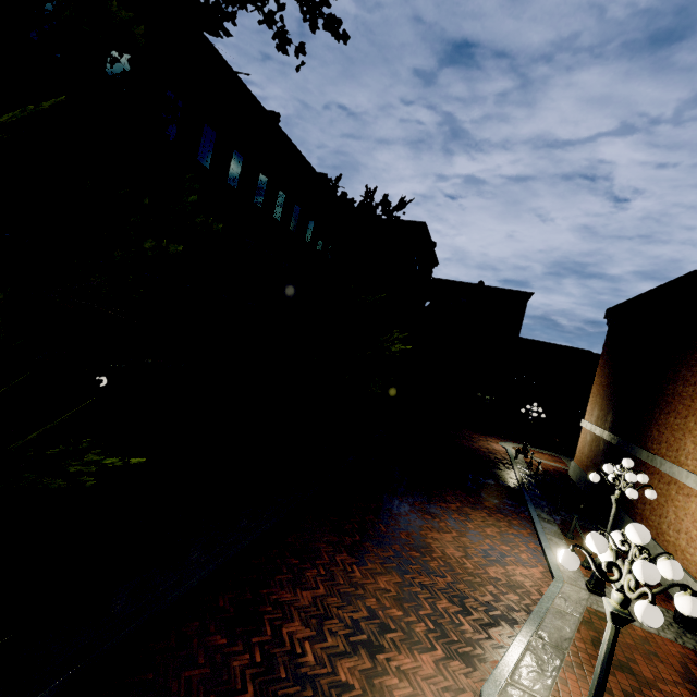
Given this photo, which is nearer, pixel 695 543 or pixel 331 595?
pixel 331 595

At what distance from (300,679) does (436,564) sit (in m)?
4.91

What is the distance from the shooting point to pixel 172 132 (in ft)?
37.6

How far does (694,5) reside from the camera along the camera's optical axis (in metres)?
73.5

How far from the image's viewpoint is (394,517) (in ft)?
36.8

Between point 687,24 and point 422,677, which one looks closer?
point 422,677

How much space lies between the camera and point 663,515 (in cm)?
1159

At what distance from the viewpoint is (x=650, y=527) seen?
12.1 meters

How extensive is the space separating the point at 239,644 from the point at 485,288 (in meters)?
42.5

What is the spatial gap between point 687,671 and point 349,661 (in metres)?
7.39

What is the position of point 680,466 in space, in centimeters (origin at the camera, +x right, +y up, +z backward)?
(1081, -385, -1136)

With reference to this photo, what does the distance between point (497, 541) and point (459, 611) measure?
4.26m

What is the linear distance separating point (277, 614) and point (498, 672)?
13.3ft

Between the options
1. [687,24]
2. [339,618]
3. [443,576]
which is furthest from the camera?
[687,24]

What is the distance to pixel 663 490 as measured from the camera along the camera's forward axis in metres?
11.9

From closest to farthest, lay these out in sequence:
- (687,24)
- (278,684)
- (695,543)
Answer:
(278,684) < (695,543) < (687,24)

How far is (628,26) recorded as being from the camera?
259ft

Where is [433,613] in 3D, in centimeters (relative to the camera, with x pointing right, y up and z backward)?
(182, -565, -743)

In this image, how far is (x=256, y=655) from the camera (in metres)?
5.62

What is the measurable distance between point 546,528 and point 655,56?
117125 millimetres

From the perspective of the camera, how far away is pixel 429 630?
274 inches

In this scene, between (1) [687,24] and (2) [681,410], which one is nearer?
(2) [681,410]

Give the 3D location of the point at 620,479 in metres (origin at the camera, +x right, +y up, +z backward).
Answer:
(7.34, -3.54, -9.41)
